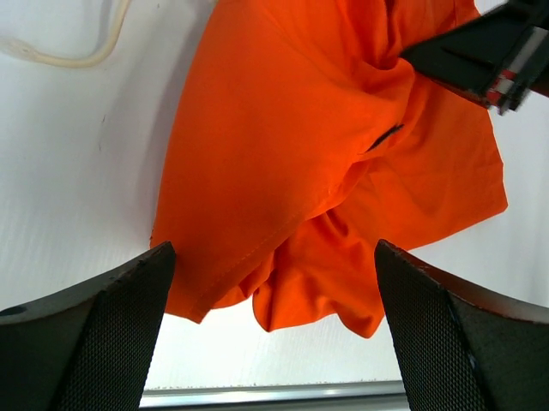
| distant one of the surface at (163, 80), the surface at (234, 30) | The surface at (163, 80). |
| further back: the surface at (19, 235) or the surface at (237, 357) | The surface at (237, 357). |
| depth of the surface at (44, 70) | 21.5 centimeters. |
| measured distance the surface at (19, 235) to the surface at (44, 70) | 11.0 centimeters. |
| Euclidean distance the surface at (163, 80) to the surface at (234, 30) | 7.4 centimeters. |
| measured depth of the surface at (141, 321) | 11.2 centimeters. |
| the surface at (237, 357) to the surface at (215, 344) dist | 2.4 centimeters. |
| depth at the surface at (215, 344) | 27.6 centimeters. |
